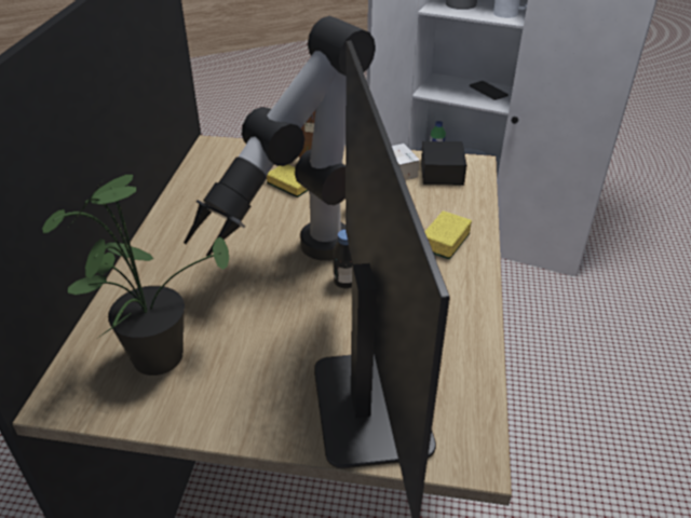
the sponge at pixel (285, 180) vs the monitor at pixel (383, 312) nearer: monitor
distance from camera to the box at pixel (444, 163) (metres): 1.57
farther of point (105, 310) and point (179, 150): point (179, 150)
camera depth of point (332, 161) (metres): 1.26
farther from viewpoint point (147, 313) vs point (161, 194): point (161, 194)
3D dist the box at pixel (444, 163) to the monitor at pixel (383, 312) (metres): 0.79
